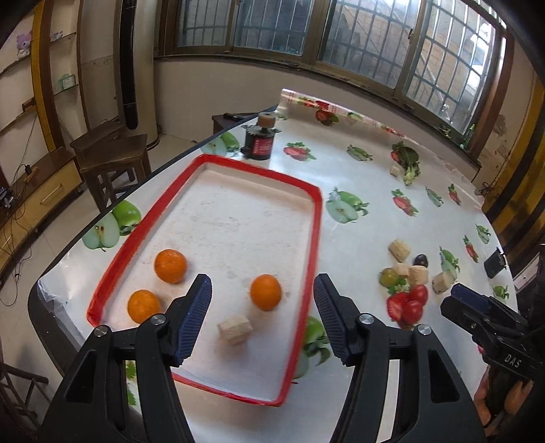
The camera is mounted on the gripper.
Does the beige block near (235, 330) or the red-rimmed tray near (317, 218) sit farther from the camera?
the red-rimmed tray

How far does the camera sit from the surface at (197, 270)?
about 22.8 cm

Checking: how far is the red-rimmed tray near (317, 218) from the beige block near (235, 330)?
about 18.4 cm

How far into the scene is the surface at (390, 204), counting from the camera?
about 37.9 cm

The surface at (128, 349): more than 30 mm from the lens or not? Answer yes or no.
yes

